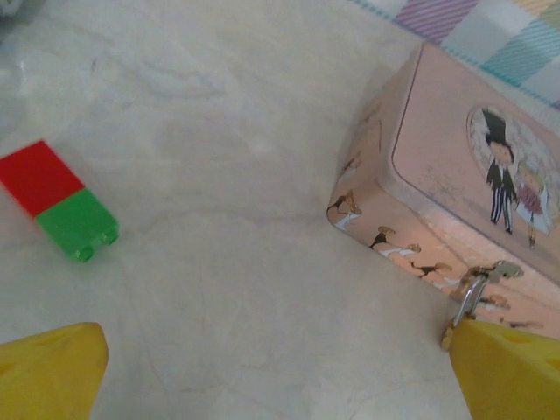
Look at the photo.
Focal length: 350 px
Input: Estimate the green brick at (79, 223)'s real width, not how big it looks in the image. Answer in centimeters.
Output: About 3.1 cm.
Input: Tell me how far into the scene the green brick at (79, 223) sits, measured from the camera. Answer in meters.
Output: About 0.188 m.
